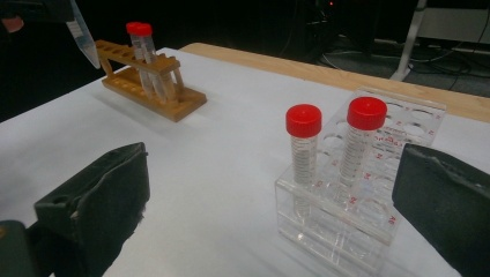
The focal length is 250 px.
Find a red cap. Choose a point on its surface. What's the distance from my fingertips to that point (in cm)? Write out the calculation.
Where the fingertips would meet: at (264, 152), depth ≈ 11.2 cm
Red cap: at (303, 114), depth ≈ 14.6 cm
Forward = object depth - fingertip depth = 14.6 - 11.2 = 3.4 cm
Right of the fingertips ≈ 2.5 cm
Down from the fingertips ≈ -2.0 cm
Distance = sqrt(forward^2 + right^2 + down^2) = sqrt(3.4^2 + 2.5^2 + (-2.0)^2) = 4.7 cm
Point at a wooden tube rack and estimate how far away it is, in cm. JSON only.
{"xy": [186, 99], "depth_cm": 39.9}
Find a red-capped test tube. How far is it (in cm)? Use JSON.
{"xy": [368, 109], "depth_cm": 14.3}
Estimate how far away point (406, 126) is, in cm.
21.3
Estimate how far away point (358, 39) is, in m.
1.638
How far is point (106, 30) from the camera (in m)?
1.103
